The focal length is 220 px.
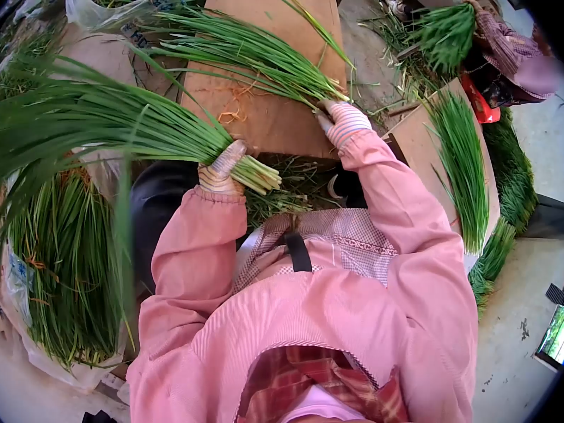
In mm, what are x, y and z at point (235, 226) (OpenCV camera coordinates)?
(-65, 22, 299)

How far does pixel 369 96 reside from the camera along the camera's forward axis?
0.817 m

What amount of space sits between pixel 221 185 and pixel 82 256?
1.049ft

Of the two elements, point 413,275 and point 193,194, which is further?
point 193,194

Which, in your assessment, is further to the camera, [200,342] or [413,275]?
[413,275]

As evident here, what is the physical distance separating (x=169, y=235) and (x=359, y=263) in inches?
13.63

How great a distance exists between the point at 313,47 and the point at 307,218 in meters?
0.442

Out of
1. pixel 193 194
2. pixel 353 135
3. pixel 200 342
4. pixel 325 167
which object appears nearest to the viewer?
pixel 200 342

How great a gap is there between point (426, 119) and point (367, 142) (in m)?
0.284

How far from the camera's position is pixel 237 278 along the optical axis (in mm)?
372

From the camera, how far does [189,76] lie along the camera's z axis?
34.8cm

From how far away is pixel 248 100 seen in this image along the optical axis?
1.249ft

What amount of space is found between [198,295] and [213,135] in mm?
222

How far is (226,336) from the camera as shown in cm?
19.4

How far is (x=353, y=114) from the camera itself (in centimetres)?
33.0

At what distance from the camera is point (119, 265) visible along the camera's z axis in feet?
1.040

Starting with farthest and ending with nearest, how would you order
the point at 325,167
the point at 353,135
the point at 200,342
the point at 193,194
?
the point at 325,167 > the point at 353,135 > the point at 193,194 > the point at 200,342

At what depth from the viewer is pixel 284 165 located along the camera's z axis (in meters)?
0.774

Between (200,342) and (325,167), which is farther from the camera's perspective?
(325,167)

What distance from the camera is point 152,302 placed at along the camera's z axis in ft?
0.824

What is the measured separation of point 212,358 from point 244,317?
6.9 centimetres

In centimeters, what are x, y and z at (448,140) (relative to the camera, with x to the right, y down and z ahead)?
(44.4, -18.5, 42.4)

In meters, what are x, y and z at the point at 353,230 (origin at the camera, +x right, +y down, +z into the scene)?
(0.151, 0.040, 0.438)
